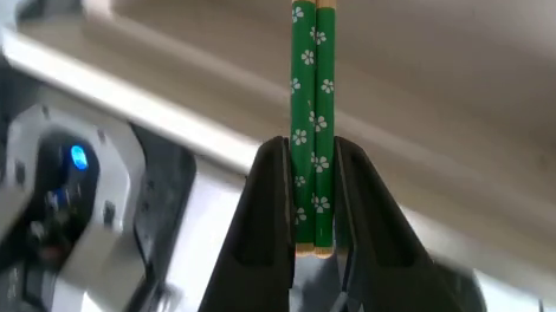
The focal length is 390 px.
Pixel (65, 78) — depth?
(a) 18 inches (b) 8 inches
(b)

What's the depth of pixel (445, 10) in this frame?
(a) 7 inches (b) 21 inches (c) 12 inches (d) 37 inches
(c)

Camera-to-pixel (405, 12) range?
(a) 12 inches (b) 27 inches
(a)

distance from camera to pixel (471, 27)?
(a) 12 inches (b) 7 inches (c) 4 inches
(a)

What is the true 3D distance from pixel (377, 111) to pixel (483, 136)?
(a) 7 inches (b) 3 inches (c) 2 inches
(b)

